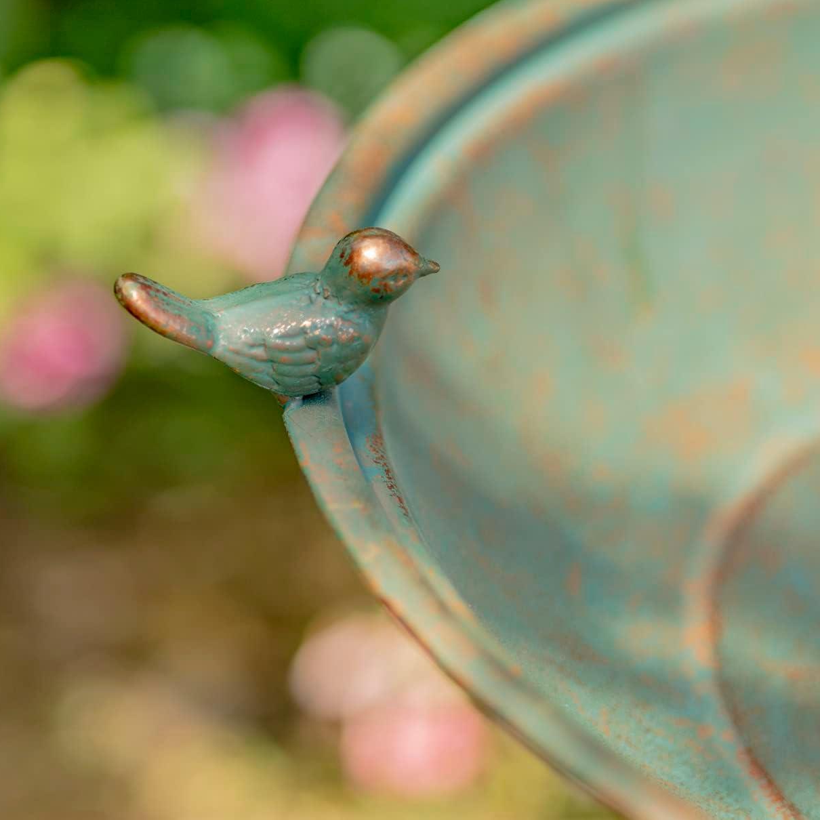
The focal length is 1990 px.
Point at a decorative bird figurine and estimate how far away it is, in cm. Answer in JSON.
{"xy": [289, 316], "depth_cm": 50.6}
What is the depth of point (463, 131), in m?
0.554
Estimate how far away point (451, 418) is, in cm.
52.8
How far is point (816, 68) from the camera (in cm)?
60.4
